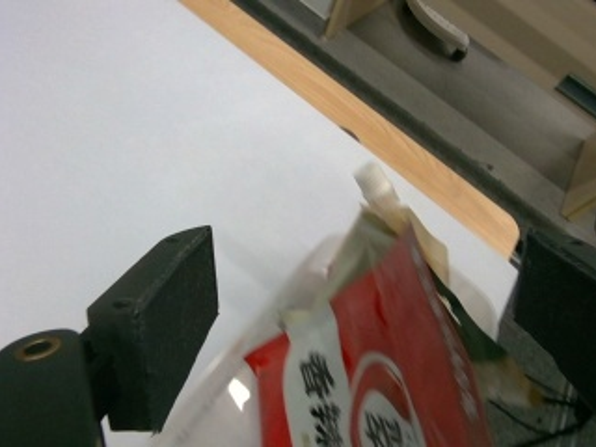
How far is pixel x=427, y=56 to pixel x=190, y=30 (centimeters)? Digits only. 149.3
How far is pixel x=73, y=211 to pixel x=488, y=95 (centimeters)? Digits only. 177.7
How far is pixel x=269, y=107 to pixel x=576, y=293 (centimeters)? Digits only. 42.3
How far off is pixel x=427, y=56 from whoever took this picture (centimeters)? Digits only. 171.9
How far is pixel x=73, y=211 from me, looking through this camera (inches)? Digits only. 13.6
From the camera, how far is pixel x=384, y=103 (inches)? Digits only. 58.5
